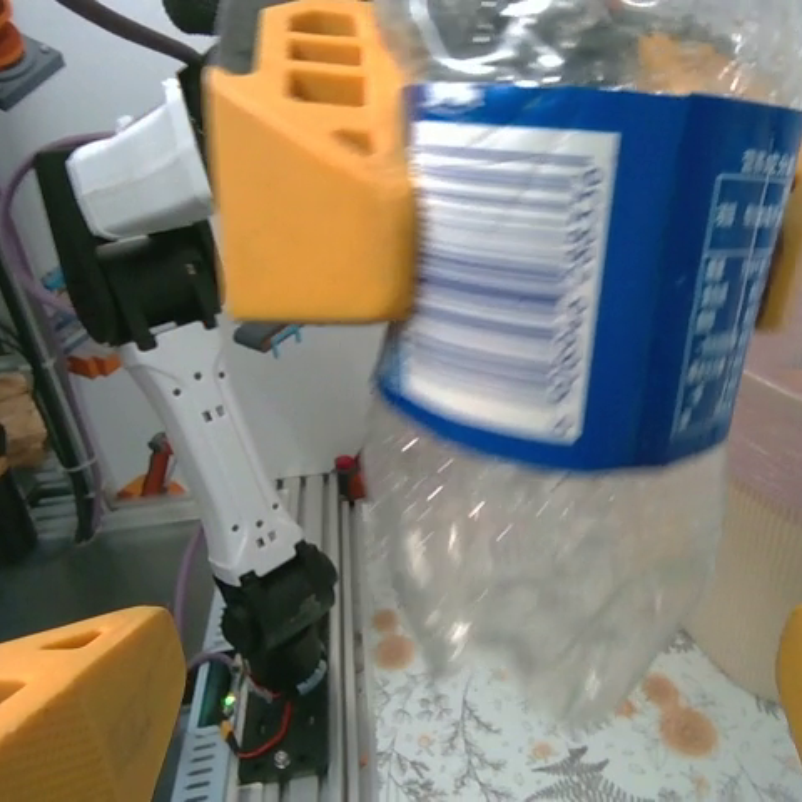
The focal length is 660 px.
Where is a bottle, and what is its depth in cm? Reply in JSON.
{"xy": [602, 201], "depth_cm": 6.8}
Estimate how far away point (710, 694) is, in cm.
56.8
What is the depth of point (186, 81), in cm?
28.9
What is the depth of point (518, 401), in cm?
7.8
